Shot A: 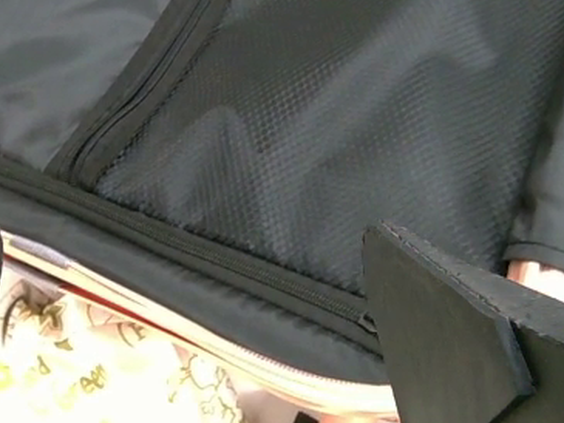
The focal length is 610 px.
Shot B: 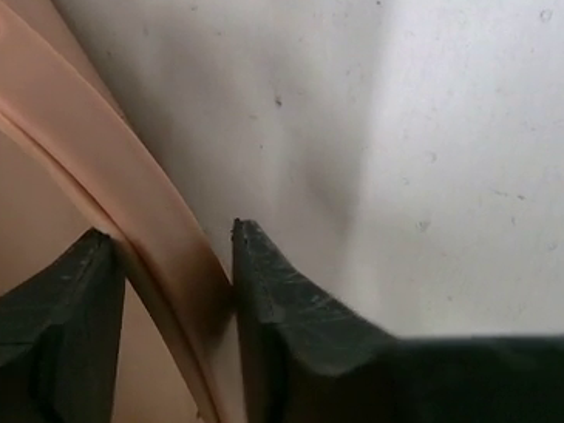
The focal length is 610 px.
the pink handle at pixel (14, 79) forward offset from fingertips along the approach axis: 0.016 meters
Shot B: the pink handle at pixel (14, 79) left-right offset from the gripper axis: left by 0.035 meters
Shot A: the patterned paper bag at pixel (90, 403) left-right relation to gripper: left
